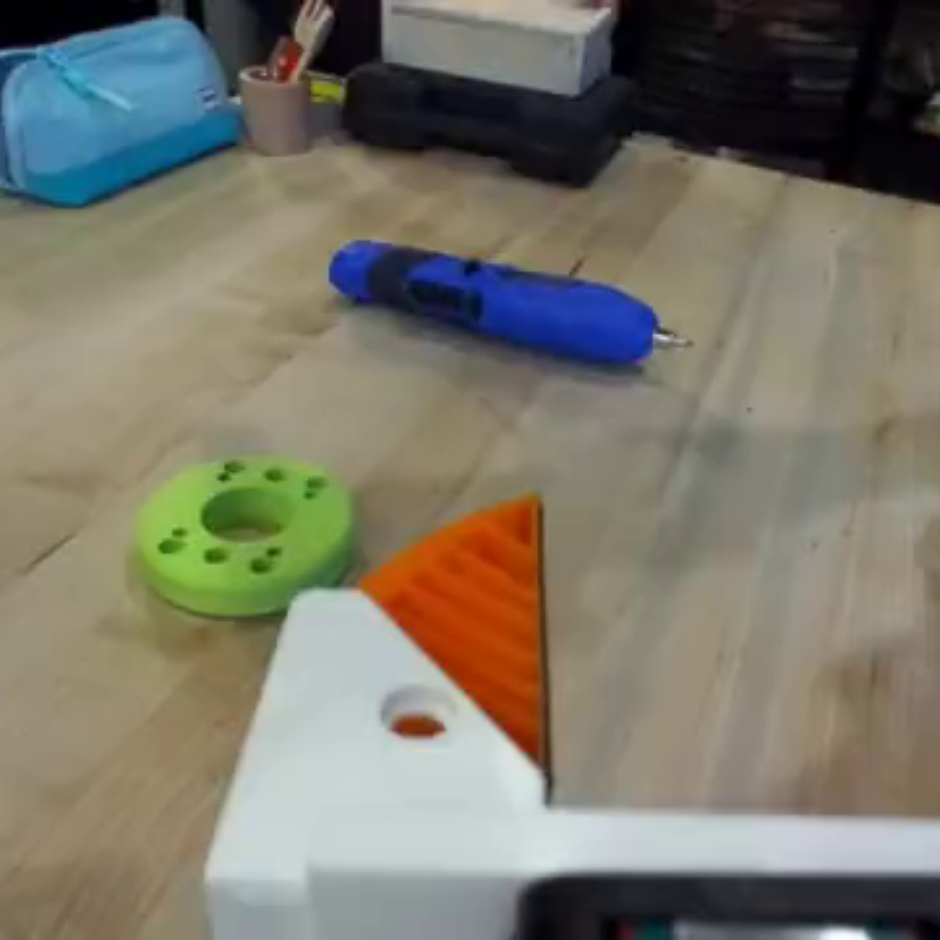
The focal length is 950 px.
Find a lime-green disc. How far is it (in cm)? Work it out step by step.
Position in the image: (244, 523)
Edge pixels: (137, 536), (351, 536)
Size in pixels = 351 - 137 = 214 px
True size ≈ 8.6 cm
Depth = focal length · true size / size in pixels = 950 · 8.6 / 214 = 38.2 cm
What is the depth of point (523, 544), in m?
0.153
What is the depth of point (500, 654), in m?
0.126
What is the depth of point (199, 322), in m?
0.577
